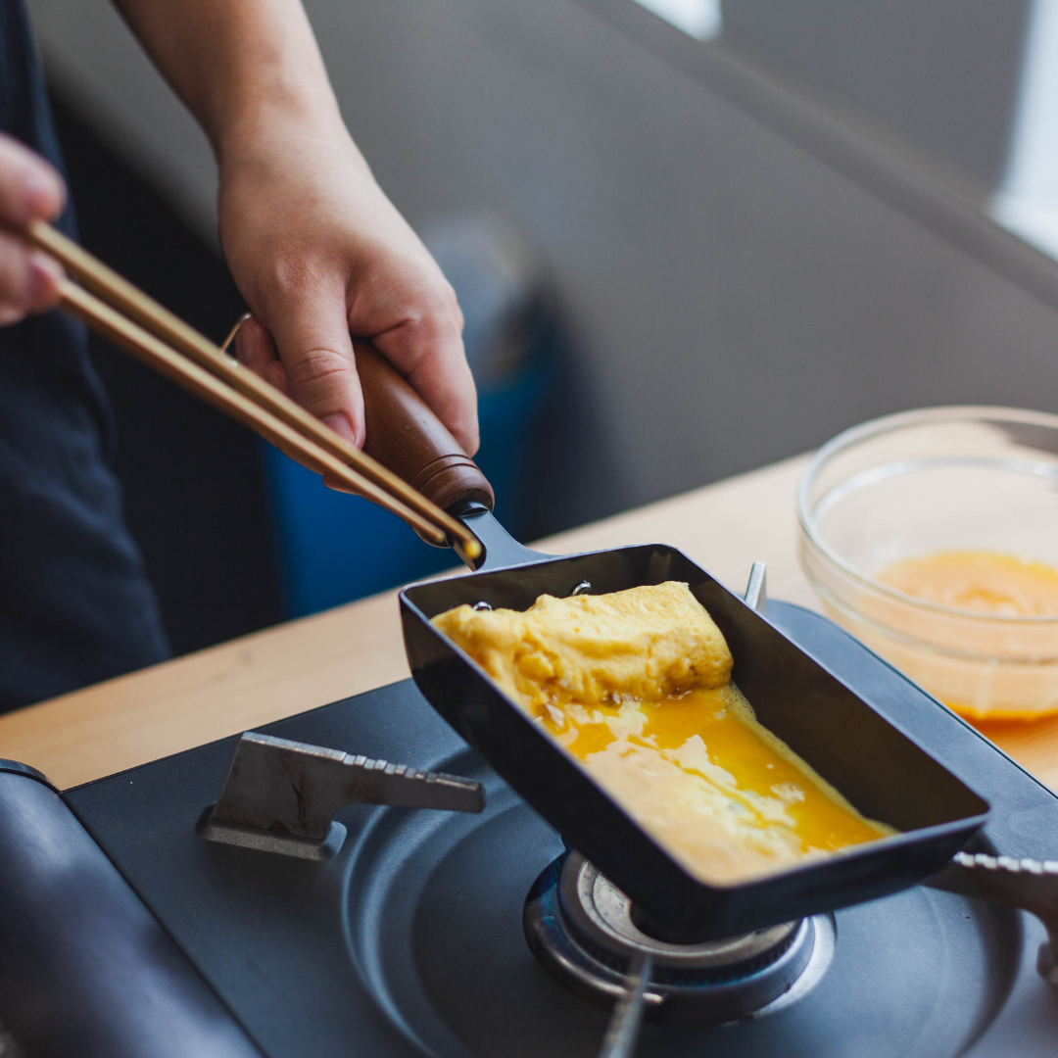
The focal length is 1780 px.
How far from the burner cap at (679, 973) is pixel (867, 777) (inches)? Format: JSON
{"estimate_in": 3.4}

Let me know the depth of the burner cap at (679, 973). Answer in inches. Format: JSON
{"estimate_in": 21.6}

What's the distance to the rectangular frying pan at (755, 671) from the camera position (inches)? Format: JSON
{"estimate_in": 23.9}

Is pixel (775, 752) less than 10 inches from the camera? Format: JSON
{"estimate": false}

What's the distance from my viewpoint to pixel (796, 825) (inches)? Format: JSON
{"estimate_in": 22.0}

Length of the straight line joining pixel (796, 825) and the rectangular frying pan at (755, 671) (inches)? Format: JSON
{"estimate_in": 2.6}

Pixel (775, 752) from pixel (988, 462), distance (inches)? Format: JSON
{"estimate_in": 13.2}

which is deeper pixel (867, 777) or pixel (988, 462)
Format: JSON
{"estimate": "pixel (988, 462)"}

